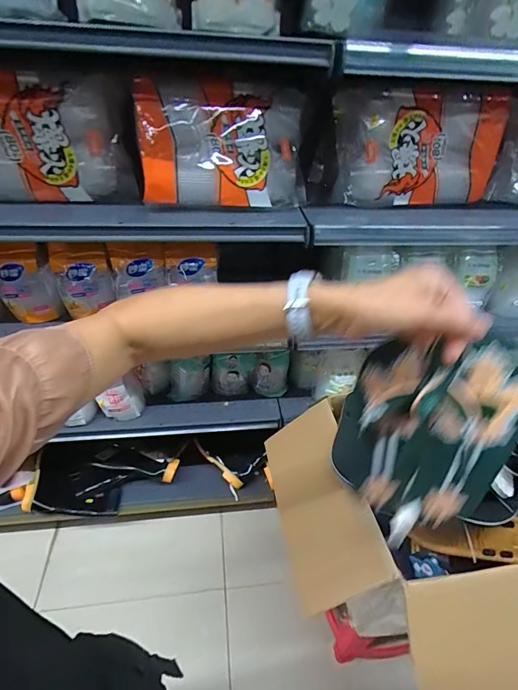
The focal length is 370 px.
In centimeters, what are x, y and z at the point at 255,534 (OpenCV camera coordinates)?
(-1.3, 69.6, 135.0)

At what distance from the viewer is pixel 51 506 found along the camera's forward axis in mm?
1250

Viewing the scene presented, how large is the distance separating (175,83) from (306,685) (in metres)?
1.476

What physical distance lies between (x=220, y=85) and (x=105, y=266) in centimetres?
46.8

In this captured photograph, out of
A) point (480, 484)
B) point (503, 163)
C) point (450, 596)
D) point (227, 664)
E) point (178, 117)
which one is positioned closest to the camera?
point (480, 484)

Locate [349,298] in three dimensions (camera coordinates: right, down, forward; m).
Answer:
(0.074, -0.038, 0.301)

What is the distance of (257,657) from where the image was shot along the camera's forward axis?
3.471 ft

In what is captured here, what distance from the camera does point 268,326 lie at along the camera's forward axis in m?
0.326

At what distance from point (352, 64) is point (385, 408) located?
1.725ft

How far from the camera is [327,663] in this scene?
1043mm

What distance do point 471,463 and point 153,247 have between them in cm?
75.4

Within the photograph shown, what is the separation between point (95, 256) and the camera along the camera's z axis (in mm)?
878

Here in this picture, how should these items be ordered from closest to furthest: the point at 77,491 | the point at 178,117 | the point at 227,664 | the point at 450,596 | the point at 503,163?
the point at 450,596
the point at 178,117
the point at 503,163
the point at 227,664
the point at 77,491

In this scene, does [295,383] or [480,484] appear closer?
[480,484]

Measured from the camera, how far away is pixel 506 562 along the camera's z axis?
2.040ft

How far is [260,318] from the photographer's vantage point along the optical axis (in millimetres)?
324

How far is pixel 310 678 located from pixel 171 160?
1.364 metres

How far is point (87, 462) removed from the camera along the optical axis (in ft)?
4.262

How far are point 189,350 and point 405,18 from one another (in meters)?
0.930

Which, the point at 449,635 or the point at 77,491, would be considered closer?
the point at 449,635

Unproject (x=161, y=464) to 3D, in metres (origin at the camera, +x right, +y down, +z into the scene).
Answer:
(-0.342, 0.418, 1.292)

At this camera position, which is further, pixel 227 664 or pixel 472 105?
pixel 227 664

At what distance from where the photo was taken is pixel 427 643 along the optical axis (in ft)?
1.938
